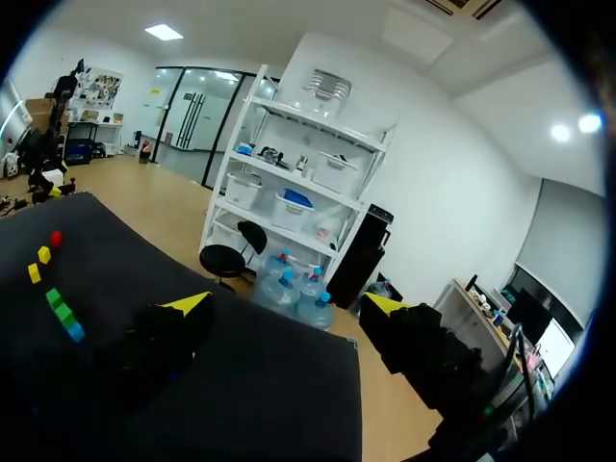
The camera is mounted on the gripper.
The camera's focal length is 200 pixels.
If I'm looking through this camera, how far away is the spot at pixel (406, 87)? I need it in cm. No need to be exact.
145
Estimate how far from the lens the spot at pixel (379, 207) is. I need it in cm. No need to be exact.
182
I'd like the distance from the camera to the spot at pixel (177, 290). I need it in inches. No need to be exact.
17
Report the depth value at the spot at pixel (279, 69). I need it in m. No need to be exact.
2.58
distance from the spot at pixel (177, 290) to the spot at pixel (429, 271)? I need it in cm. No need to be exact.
234
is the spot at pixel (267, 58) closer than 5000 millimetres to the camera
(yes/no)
yes
